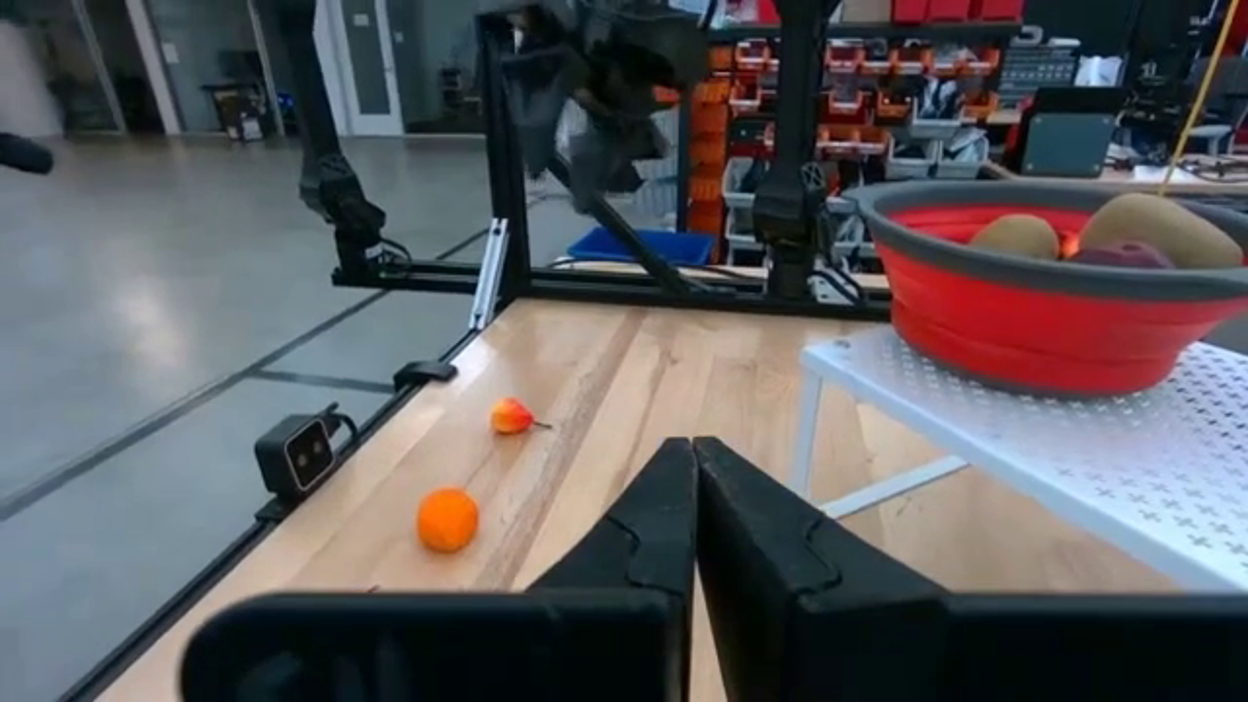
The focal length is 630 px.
- width of the small round orange toy fruit at pixel (x=449, y=507): 0.039 m
